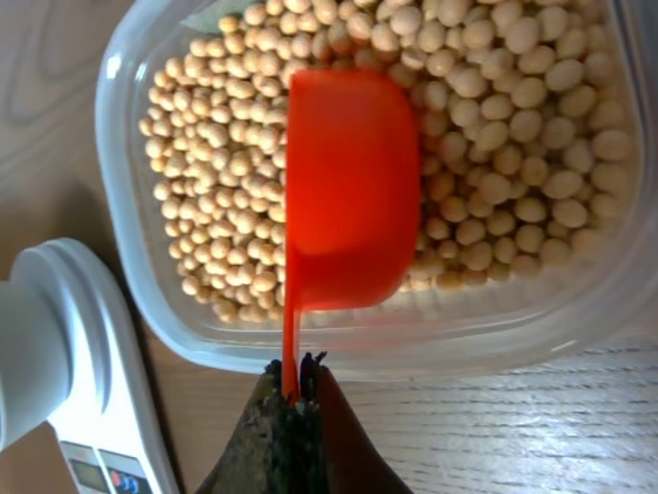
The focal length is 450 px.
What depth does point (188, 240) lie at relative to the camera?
0.518ft

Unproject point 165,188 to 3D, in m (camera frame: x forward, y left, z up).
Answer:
(0.159, 0.061, 0.022)

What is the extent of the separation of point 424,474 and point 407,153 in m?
0.14

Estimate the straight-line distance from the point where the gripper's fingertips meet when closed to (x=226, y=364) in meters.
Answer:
0.05

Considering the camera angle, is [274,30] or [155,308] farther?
[155,308]

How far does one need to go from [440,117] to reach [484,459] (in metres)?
0.13

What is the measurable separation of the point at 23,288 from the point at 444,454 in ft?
0.93

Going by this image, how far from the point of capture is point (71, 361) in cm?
28.4

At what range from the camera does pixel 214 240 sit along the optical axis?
154 mm

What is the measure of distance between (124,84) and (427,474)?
19.0 centimetres

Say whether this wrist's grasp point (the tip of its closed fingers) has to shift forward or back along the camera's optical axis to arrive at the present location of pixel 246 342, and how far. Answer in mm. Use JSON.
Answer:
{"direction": "forward", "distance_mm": 44}

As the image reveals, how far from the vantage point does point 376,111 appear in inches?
4.03

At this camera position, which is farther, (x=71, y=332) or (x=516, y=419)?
(x=71, y=332)

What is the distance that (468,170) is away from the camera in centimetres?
11.1

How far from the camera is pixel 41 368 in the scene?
26.4 cm

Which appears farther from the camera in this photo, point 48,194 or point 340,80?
point 48,194

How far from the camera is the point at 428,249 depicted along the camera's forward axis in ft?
0.39

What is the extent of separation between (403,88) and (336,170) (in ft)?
0.11

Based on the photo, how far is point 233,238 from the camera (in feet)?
0.49

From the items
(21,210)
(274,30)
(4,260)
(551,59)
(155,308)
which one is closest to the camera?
(551,59)

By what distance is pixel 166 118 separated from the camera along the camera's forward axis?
15.5 centimetres

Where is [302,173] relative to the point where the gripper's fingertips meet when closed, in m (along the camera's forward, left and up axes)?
(0.000, -0.004, 0.050)

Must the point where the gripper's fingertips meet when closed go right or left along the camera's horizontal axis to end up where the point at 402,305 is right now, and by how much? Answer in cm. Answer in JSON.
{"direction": "right", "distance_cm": 3.0}

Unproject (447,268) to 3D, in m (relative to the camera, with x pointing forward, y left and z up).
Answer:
(0.119, -0.030, -0.005)

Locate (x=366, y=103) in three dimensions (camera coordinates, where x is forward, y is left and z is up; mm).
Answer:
(103, -8, 33)

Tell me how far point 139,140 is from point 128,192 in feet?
0.06

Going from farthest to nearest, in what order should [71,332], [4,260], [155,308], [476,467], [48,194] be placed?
[4,260]
[48,194]
[71,332]
[476,467]
[155,308]
